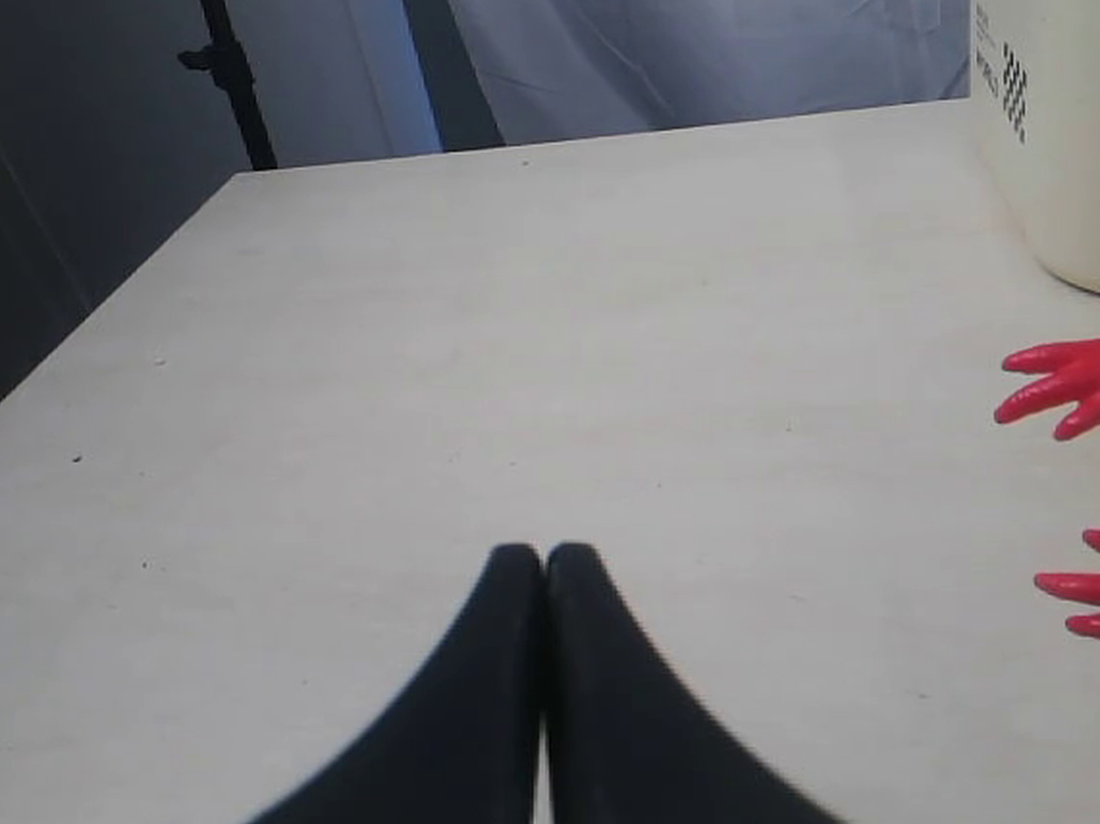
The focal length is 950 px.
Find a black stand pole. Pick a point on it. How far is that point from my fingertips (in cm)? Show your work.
Where the fingertips would meet: at (550, 609), depth ≈ 12.0 cm
Black stand pole: at (224, 58), depth ≈ 79.1 cm
Ahead = object depth − fingertip depth = 79.1 − 12.0 = 67.1 cm
Right of the fingertips ≈ -26.1 cm
Down from the fingertips ≈ -27.9 cm
Distance = √(ahead² + right² + down²) = √(67.1² + (-26.1)² + (-27.9)²) = 77.2 cm
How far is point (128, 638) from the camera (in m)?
0.361
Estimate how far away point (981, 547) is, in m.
0.324
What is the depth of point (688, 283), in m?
0.498
